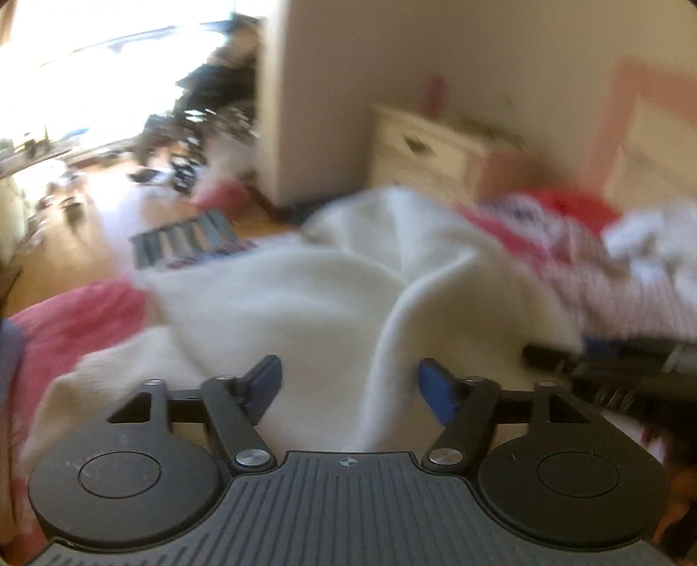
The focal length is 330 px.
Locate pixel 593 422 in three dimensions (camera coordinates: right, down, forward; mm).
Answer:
(64, 35, 65)

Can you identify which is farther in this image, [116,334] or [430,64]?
[430,64]

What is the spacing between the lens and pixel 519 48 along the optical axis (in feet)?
2.973

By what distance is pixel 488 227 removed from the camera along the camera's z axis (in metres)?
0.570

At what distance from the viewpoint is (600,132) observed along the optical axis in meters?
0.713

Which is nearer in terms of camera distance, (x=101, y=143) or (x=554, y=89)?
(x=554, y=89)

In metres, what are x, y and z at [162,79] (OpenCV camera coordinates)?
(-1.506, -1.669, 1.861)

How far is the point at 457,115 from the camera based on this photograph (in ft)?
3.819

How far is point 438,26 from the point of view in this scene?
1041mm

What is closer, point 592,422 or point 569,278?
point 592,422

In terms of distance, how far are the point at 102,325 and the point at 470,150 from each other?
95.7 cm

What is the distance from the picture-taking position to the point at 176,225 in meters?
0.859

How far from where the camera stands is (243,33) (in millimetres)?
1133

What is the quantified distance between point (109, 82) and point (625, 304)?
3.132 metres

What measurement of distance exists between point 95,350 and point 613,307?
0.606 m

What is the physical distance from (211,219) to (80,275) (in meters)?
0.816

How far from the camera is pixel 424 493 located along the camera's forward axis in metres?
0.052
